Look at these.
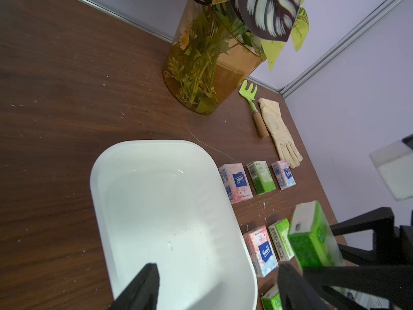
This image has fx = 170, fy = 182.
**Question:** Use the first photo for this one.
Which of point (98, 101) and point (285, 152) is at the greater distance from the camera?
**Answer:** point (285, 152)

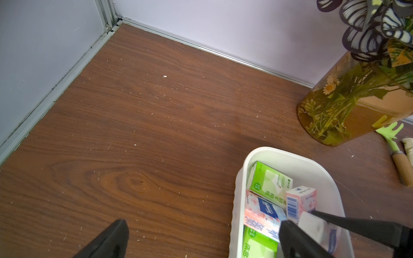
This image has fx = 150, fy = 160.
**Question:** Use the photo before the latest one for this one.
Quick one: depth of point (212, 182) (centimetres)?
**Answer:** 27.7

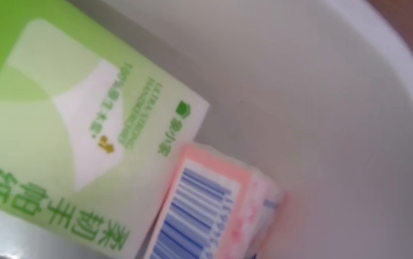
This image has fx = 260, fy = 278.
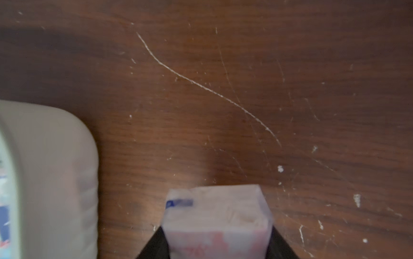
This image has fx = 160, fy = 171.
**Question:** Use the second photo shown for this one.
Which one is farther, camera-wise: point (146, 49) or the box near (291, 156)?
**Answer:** point (146, 49)

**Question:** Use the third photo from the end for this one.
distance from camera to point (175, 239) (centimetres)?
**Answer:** 21.1

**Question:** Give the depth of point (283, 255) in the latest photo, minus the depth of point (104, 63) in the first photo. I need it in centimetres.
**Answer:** -27.0

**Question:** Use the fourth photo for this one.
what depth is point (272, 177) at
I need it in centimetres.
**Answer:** 12.4

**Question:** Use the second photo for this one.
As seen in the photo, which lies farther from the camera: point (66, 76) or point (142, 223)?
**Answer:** point (66, 76)

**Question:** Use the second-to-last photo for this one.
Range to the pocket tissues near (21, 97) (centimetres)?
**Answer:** 6.3

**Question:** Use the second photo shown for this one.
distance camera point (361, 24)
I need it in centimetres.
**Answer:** 17.3

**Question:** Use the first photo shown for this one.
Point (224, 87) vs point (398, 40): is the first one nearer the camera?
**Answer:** Yes.

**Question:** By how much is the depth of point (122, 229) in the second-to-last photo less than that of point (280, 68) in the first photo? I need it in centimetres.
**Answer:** 60.6

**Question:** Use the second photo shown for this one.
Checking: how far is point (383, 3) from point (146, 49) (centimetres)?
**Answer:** 43.0

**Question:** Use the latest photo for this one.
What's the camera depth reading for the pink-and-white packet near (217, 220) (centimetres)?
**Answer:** 6.7

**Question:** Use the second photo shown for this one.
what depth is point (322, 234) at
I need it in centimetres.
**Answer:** 17.7

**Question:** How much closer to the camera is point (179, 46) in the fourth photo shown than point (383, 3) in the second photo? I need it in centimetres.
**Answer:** 3.8

